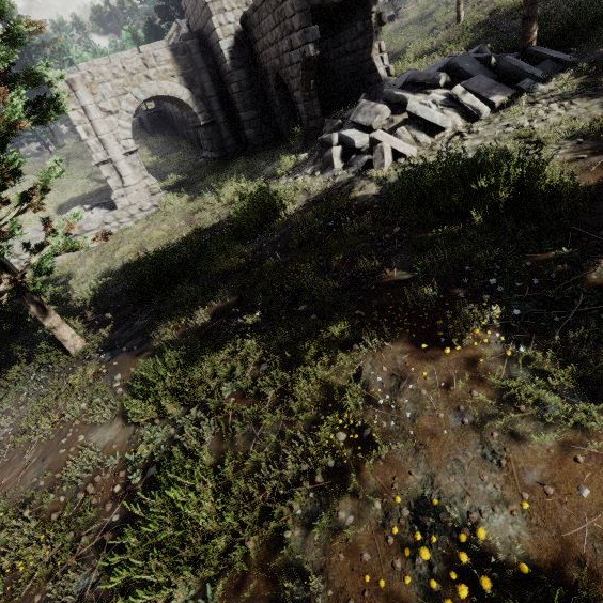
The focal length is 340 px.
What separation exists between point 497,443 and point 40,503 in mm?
5377

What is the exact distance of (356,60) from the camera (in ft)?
44.7

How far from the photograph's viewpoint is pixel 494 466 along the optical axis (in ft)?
8.36

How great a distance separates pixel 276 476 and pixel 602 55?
1064 cm

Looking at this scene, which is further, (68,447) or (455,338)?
(68,447)

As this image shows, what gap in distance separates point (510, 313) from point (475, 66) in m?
8.09

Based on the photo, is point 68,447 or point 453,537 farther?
point 68,447

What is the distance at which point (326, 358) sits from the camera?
3968mm

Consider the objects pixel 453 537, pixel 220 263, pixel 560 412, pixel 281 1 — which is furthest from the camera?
pixel 281 1

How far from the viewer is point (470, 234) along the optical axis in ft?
14.8

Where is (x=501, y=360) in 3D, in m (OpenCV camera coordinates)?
(1.79, 0.53, 3.11)

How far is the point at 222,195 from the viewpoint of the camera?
12934 mm

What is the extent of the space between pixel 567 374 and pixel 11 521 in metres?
6.10

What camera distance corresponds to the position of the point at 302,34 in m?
10.3

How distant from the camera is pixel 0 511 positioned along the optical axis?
4.59 meters

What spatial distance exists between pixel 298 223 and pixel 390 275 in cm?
322

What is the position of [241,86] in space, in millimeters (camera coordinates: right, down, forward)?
(-2784, -9908, 15282)

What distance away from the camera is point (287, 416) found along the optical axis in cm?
365

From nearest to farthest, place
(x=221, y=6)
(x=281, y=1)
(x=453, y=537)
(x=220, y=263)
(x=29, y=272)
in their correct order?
(x=453, y=537)
(x=220, y=263)
(x=281, y=1)
(x=221, y=6)
(x=29, y=272)

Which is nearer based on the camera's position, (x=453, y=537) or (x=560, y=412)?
(x=453, y=537)

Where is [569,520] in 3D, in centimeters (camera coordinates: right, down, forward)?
(171, 139, 227)

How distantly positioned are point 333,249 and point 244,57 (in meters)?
13.8

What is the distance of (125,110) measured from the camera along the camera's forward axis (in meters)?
15.8
